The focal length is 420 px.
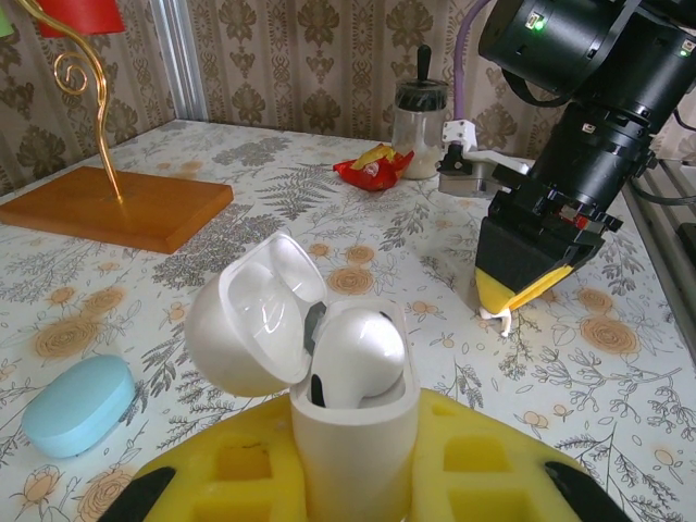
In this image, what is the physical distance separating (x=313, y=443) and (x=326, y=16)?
0.696 m

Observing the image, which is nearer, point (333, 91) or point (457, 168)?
point (457, 168)

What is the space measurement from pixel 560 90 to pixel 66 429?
340mm

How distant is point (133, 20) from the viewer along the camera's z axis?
2.135 feet

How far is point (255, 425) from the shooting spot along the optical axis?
7.3cm

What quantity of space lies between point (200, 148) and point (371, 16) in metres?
0.317

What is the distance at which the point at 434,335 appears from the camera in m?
0.312

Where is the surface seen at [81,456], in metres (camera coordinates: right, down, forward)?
(-0.151, 0.109, 0.234)

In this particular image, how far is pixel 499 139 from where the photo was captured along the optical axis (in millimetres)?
648

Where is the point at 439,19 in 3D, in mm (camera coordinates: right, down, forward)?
(123, -338, 586)

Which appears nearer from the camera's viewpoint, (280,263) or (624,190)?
(280,263)

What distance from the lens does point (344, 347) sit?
0.067m

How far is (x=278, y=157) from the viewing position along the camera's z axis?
23.68 inches

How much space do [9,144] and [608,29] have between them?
632 mm

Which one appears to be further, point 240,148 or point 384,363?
point 240,148

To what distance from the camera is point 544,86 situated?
0.259 metres

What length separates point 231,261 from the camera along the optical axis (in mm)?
390

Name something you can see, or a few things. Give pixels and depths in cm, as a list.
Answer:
- white charging case [353,436]: 6.0 cm
